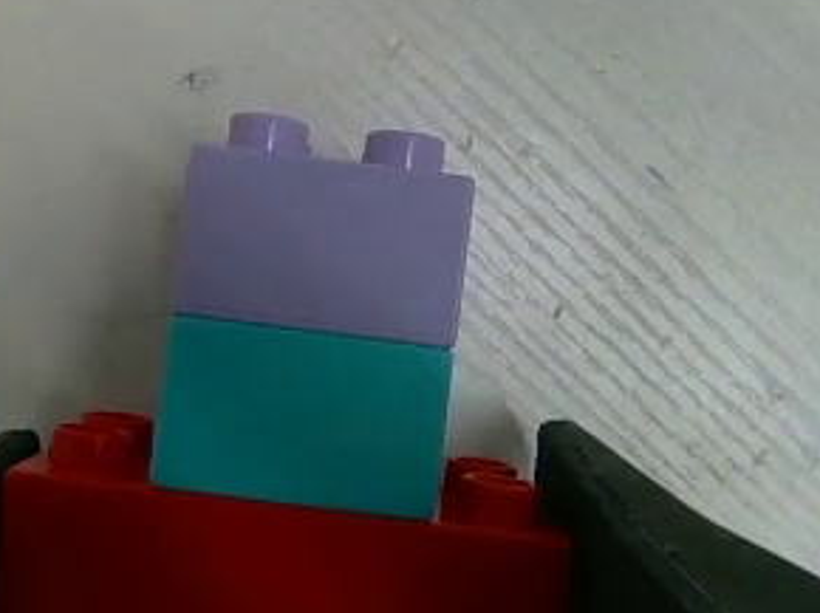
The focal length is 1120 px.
If the photo were rotated 180 degrees, which side would the teal lego @ (278, 413) end up on, right or left?
Right.

To slide the teal lego @ (278, 413) toward the centre of the photo, which side of it should you push on, left or right?
Left.

